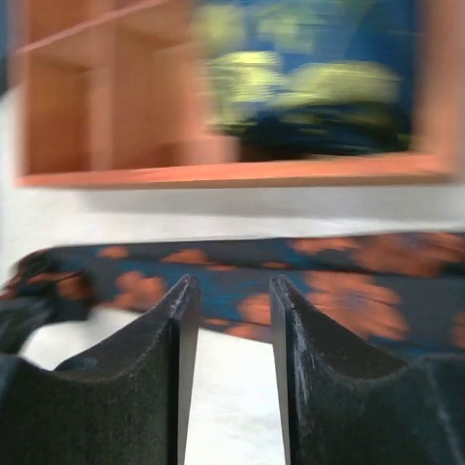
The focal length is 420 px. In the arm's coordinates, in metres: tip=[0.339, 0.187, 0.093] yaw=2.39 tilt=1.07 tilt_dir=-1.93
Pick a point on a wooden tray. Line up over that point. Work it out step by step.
Wooden tray: pixel (114, 131)
Where the gripper would land: (319, 276)
Error right in the picture ~ -0.097 m
Error up in the picture ~ 0.079 m
Picture right, in the arm's axes = (cos(yaw), sin(yaw)) = (cos(2.39), sin(2.39)) = (-0.731, 0.683)
Picture up, in the arm's axes = (-sin(yaw), cos(yaw)) = (-0.683, -0.731)
Move = error right * picture right + error up * picture up = -0.097 * (-0.731, 0.683) + 0.079 * (-0.683, -0.731) = (0.017, -0.124) m
New position = tip + move = (0.339, 0.187) + (0.017, -0.124) = (0.356, 0.063) m
Distance to move = sqrt(0.017**2 + (-0.124)**2) = 0.125 m
Lined up before the move (within 0.02 m)? 0.125 >= 0.02, so no
